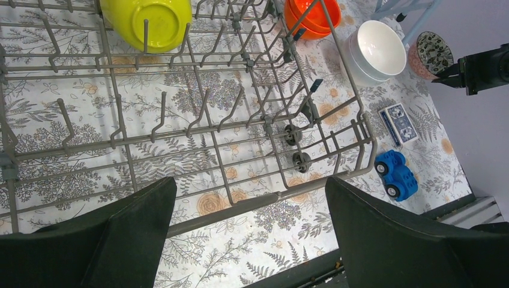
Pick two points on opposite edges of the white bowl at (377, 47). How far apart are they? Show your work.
Physical size ≈ 11.7 cm
Edges: (357, 29), (400, 72)
Size in the image = √((400 - 357)² + (72 - 29)²) = 61 px
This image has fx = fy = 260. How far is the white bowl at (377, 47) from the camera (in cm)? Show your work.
Distance from the camera = focal length · physical size / size in the image = 260 · 11.7 / 61 = 49.9 cm
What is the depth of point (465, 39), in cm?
63.0
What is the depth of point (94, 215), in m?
0.09
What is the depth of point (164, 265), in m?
0.31
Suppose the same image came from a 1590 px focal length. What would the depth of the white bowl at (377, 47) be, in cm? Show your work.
Distance from the camera = focal length · physical size / size in the image = 1590 · 11.7 / 61 = 305.0 cm
